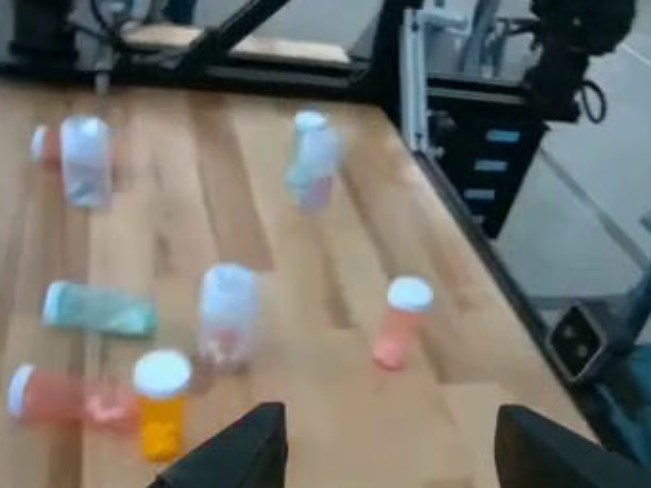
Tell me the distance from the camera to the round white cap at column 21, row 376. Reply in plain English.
Seen from the camera, the round white cap at column 21, row 376 lies at a depth of 32.4 cm.

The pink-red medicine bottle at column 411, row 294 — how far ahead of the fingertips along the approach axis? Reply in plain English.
The forward distance from the fingertips along the tool axis to the pink-red medicine bottle at column 411, row 294 is 26.1 cm.

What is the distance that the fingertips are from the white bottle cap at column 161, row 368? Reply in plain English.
Measured at the fingertips, my distance to the white bottle cap at column 161, row 368 is 20.7 cm.

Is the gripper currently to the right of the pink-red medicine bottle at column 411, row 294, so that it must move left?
No.

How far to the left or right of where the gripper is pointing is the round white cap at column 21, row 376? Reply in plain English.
To be in line with the round white cap at column 21, row 376, the fingertips should slide 18.1 cm left.

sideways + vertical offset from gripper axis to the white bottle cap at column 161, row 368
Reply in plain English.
The in-plane displacement from the gripper axis to the white bottle cap at column 161, row 368 amounts to 9.8 cm left and 6.3 cm down.

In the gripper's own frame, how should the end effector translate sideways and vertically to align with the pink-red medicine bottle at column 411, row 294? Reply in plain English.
The alignment correction needed for the pink-red medicine bottle at column 411, row 294 in the gripper's own frame is 2.8 cm right and 5.3 cm down.

